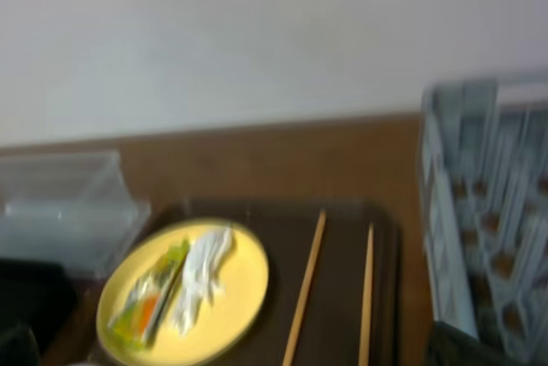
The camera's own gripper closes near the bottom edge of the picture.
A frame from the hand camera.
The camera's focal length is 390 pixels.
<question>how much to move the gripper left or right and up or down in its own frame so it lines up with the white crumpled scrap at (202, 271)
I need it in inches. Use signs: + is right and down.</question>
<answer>[-0.9, 6.0]</answer>
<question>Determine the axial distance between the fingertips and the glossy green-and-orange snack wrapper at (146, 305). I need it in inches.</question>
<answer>10.4</answer>
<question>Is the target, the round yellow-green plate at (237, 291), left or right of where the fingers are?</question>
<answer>right</answer>
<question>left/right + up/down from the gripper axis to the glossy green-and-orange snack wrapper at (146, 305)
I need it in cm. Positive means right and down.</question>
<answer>[-8.3, 18.7]</answer>
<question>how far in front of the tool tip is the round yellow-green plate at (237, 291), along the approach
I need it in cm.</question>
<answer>25.8</answer>
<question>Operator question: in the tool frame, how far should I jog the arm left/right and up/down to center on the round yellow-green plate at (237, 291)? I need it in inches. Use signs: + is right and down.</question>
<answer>[0.5, 6.5]</answer>
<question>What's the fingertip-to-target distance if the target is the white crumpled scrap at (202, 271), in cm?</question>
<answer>31.5</answer>
